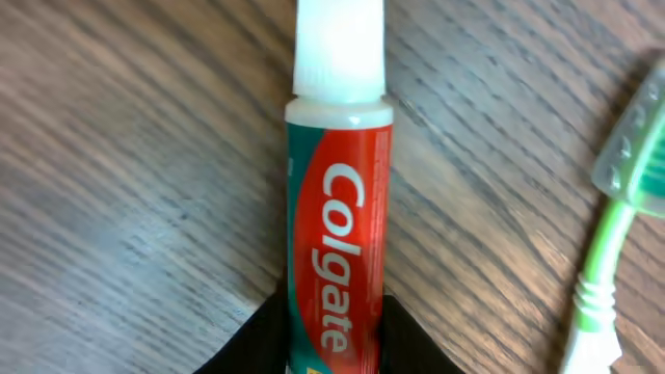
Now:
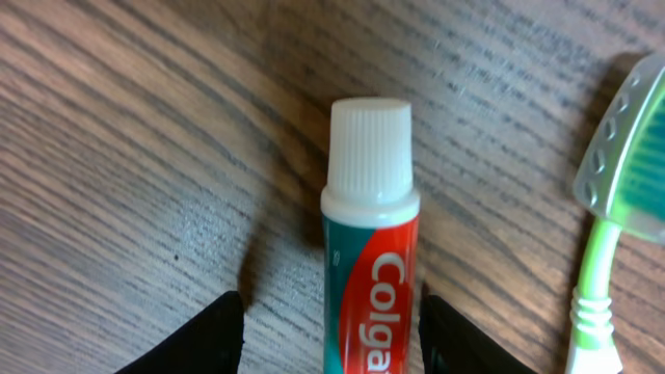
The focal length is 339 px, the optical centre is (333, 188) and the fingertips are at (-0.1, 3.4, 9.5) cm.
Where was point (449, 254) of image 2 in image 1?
[467, 232]
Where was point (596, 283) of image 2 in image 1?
[603, 267]
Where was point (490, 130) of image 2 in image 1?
[523, 109]
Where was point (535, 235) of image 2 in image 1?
[550, 219]
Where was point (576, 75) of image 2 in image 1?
[606, 62]
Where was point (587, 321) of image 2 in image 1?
[591, 305]
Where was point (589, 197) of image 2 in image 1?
[609, 182]
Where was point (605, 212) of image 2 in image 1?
[626, 194]
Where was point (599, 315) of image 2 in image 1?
[602, 299]
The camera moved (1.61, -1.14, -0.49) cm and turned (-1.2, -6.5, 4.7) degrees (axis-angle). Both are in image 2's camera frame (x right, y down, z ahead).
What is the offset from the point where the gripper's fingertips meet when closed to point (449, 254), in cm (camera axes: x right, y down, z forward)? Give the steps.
Match in image 1: (467, 232)
Lens distortion: small
With the camera's turn undone = (467, 232) rotated by (1.2, 6.5, -4.7) degrees = (516, 214)
Disparity in x = 516 - 449 = 67 px
Pixels from centre = 516 - 333 = 183 px
Depth = (focal length * move right - pixels from centre * move ahead) / disparity = (339 * 1.61 - 183 * (-0.49)) / 67 = (545.79 - (-89.67)) / 67 = 635.46 / 67 = 9.5 cm
Right of the camera = (x - centre x) * depth / focal length = (449 - 333) * 9.5 / 339 = 3.3 cm
Down from the camera = (y - centre y) * depth / focal length = (254 - 188) * 9.5 / 339 = 1.8 cm
From the fingertips = (right, down, depth) - fingertips = (3.3, 1.8, 9.5) - (-0.1, 3.4, 9.5) = (3.4, -1.6, 0.0) cm
Would closing now pinch that exact spot? maybe
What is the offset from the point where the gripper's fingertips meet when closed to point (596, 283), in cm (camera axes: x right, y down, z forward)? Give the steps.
Match in image 1: (603, 267)
Lens distortion: small
With the camera's turn undone = (603, 267) rotated by (1.2, 6.5, -4.7) degrees = (677, 241)
Disparity in x = 677 - 596 = 81 px
Pixels from centre = 677 - 333 = 344 px
Depth = (focal length * move right - pixels from centre * move ahead) / disparity = (339 * 1.61 - 344 * (-0.49)) / 81 = (545.79 - (-168.56)) / 81 = 714.35 / 81 = 8.8 cm
Right of the camera ~ 7.0 cm
Down from the camera ~ 2.5 cm
From the fingertips = (right, down, depth) - fingertips = (7.0, 2.5, 8.8) - (-0.1, 3.4, 9.5) = (7.1, -0.9, -0.7) cm
Would closing now pinch that exact spot? no
